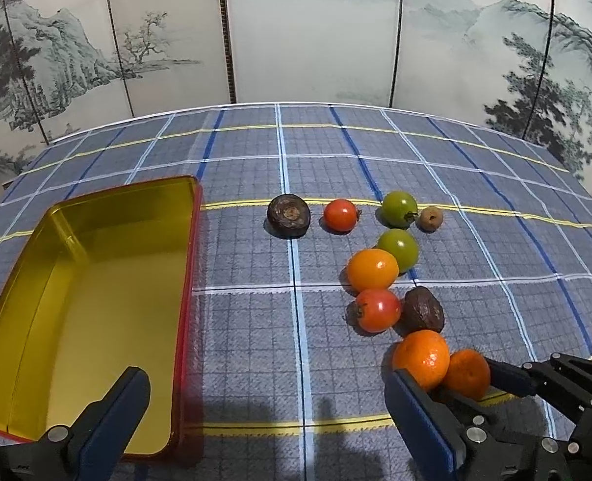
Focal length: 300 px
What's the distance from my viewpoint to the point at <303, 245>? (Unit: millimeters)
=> About 271 mm.
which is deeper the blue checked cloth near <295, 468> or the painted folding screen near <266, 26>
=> That would be the painted folding screen.
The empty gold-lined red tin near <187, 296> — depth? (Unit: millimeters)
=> Somewhere near 166 mm.
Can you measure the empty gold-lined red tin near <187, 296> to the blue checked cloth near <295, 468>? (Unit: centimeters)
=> roughly 12 cm
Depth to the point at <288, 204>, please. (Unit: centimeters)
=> That's 27 cm.
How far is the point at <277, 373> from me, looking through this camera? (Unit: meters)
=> It's about 0.18 m away.
